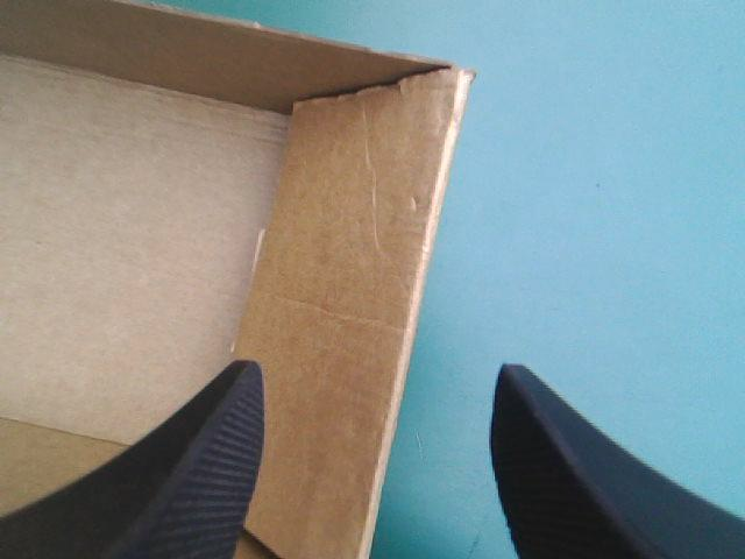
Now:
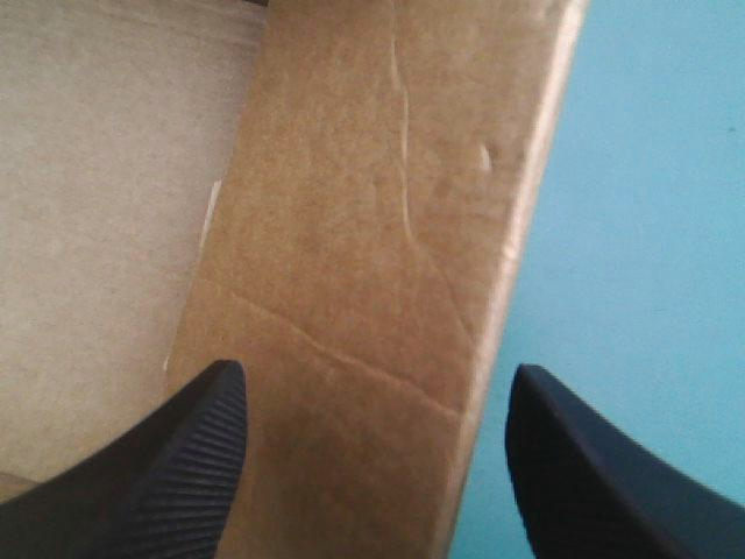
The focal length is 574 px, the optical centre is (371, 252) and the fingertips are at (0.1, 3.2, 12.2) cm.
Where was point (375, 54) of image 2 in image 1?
[357, 150]
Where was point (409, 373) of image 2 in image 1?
[378, 316]
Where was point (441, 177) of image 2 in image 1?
[393, 215]
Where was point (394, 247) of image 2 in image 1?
[370, 254]
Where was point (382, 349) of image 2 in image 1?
[365, 308]
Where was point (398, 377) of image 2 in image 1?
[374, 319]
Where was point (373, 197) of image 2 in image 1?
[358, 229]
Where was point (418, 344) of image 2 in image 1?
[383, 301]
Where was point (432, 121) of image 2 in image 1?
[388, 186]
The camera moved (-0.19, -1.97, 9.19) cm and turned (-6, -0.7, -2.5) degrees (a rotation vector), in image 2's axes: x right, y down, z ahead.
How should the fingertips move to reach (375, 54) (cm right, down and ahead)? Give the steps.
Same point in image 1: (357, 150)
Lens distortion: small
Corrected for the turn = (357, 150) rotated by (6, 0.7, 2.5) degrees = (370, 86)
Shift in y = 86 - 54 = 32 px
Pixels from centre = 86 - 252 = -166 px
Depth = (focal length * move down - pixels from centre * move ahead) / shift = (574 * (-1.97) - (-166) * 9.19) / 32 = (-1130.78 - (-1525.54)) / 32 = 394.76 / 32 = 12.3 cm
Right of the camera = (x - centre x) * depth / focal length = (375 - 371) * 12.3 / 574 = 0.1 cm
Down from the camera = (y - centre y) * depth / focal length = (54 - 252) * 12.3 / 574 = -4.2 cm
Offset = (right, down, depth) - fingertips = (0.1, -4.2, 12.3) - (0.1, 3.2, 12.2) = (0.0, -7.4, 0.1) cm
Between the fingers? no
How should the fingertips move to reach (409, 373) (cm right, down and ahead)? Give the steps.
Same point in image 1: (378, 316)
Lens distortion: small
Corrected for the turn = (378, 316) rotated by (6, 0.7, 2.5) degrees = (383, 256)
Shift in y = 256 - 373 = -117 px
Pixels from centre = 256 - 252 = 4 px
Depth = (focal length * move down - pixels from centre * move ahead) / shift = (574 * (-1.97) - 4 * 9.19) / (-117) = (-1130.78 - 36.76) / (-117) = -1167.54 / (-117) = 10.0 cm
Right of the camera = (x - centre x) * depth / focal length = (409 - 371) * 10.0 / 574 = 0.7 cm
Down from the camera = (y - centre y) * depth / focal length = (373 - 252) * 10.0 / 574 = 2.1 cm
Offset = (right, down, depth) - fingertips = (0.7, 2.1, 10.0) - (0.1, 3.2, 12.2) = (0.6, -1.1, -2.2) cm
Between the fingers? no
